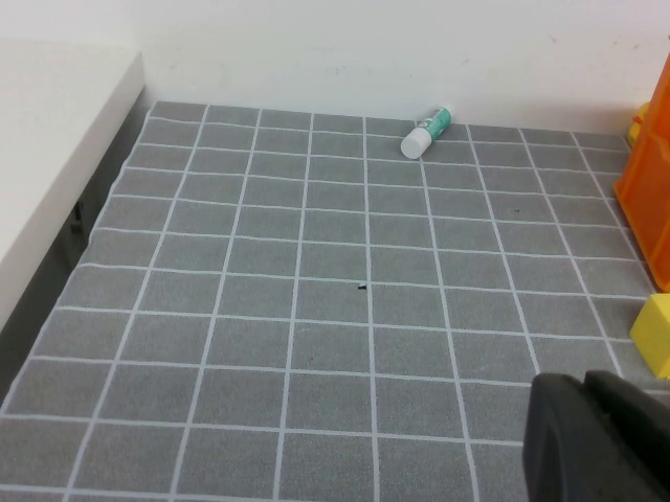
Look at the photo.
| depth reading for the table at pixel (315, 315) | 376 mm |
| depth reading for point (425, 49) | 531 mm |
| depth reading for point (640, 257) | 448 mm |
